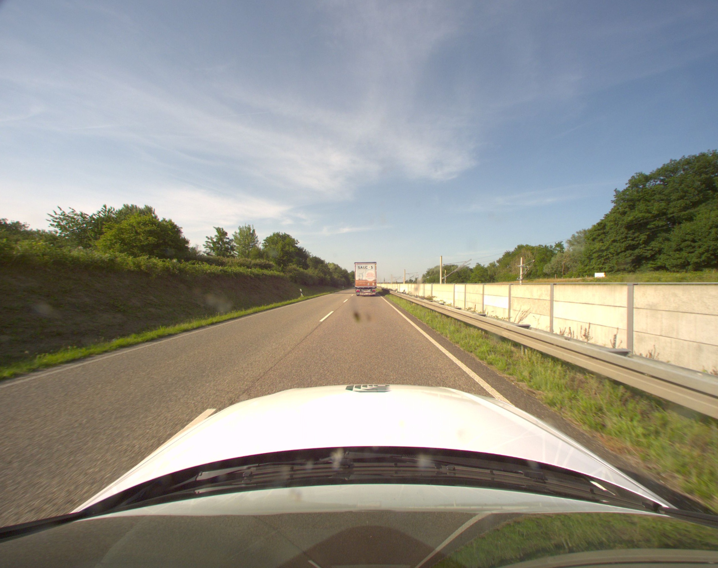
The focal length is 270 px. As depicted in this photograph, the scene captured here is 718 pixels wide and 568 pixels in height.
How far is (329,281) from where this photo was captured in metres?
75.7

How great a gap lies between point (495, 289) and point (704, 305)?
1509 cm

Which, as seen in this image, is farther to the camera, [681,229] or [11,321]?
[681,229]

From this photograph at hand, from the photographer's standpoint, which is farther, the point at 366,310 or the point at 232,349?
the point at 366,310

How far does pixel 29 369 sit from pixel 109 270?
9.71 m

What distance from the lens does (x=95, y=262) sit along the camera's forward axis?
475 inches

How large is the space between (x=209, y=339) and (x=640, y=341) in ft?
54.7

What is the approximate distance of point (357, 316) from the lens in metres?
12.5

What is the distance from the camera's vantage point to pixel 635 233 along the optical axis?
53.7 m

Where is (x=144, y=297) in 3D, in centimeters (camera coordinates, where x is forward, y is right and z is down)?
(1221, -999, 68)

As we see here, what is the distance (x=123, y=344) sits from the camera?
6.65m

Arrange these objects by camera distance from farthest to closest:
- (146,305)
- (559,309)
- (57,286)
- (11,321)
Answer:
(559,309) > (146,305) > (57,286) > (11,321)

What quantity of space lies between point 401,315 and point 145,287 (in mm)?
12539

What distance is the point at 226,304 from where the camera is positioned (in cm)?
1753

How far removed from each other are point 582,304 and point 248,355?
55.4 ft

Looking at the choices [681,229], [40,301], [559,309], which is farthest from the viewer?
[681,229]

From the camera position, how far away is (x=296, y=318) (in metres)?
11.9

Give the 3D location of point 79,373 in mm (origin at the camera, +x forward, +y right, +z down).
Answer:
(4639, -4908, 1560)

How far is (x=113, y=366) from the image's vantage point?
4.99 meters

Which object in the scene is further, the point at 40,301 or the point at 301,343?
the point at 40,301

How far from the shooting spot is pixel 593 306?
1394 cm

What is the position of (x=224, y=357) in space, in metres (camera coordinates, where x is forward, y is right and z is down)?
(5.65, -2.93, 1.55)

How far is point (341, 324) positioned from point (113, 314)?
330 inches
